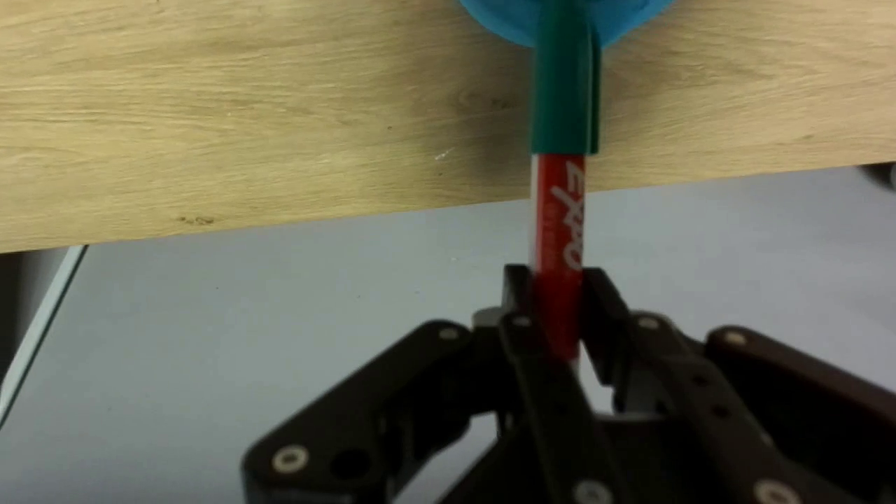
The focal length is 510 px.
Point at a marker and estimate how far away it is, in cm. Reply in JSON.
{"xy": [568, 47], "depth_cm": 15.4}
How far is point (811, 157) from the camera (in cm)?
36.4
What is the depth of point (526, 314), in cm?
13.0
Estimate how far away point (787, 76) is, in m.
0.310
